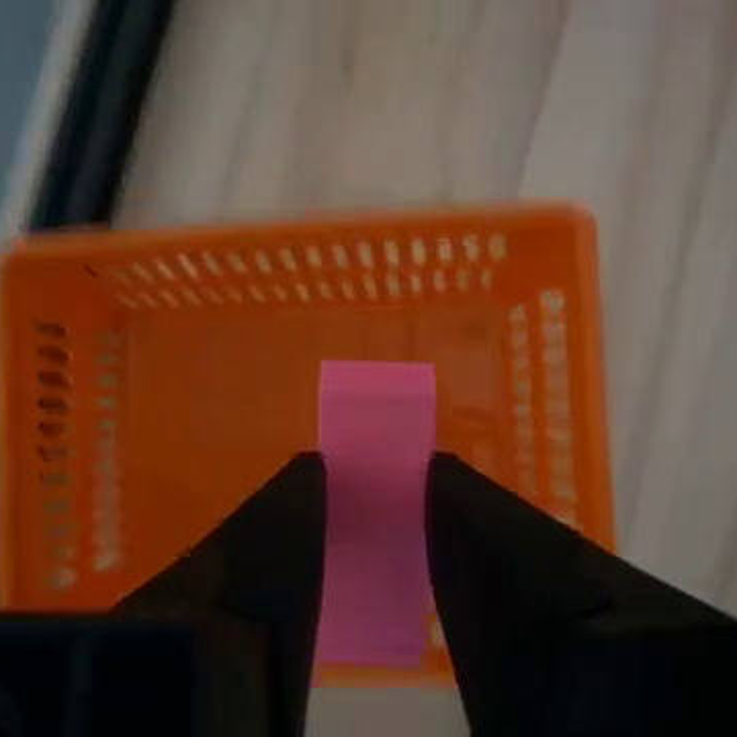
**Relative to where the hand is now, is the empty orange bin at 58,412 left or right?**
Going by the photo, left.

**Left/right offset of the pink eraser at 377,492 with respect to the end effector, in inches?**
Approximately 0.1 inches to the left.

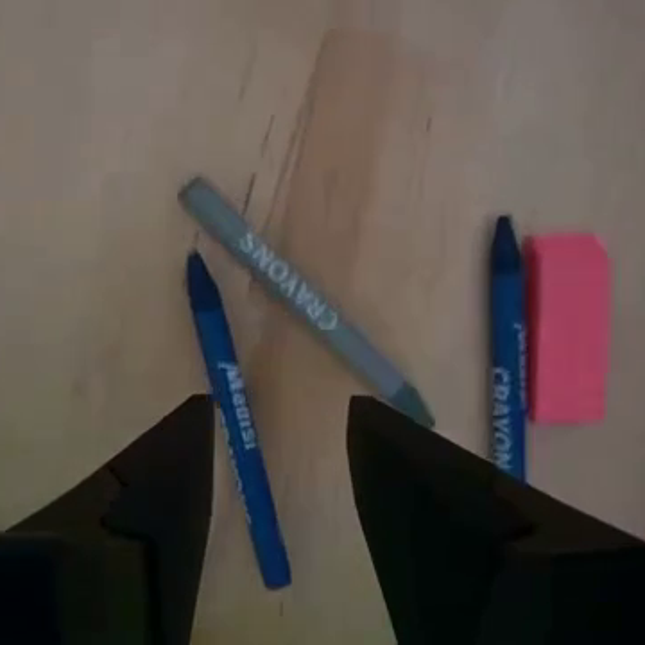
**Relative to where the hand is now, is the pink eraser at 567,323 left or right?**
Going by the photo, right.

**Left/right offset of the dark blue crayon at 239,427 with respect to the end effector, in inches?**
Approximately 0.4 inches to the left.

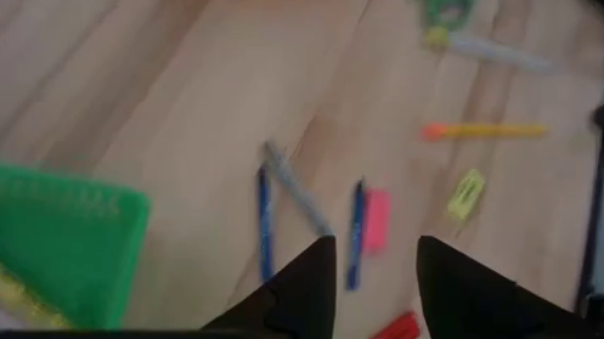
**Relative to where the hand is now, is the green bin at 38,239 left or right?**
Going by the photo, left.

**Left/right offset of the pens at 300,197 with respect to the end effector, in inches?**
Approximately 1.8 inches to the left.

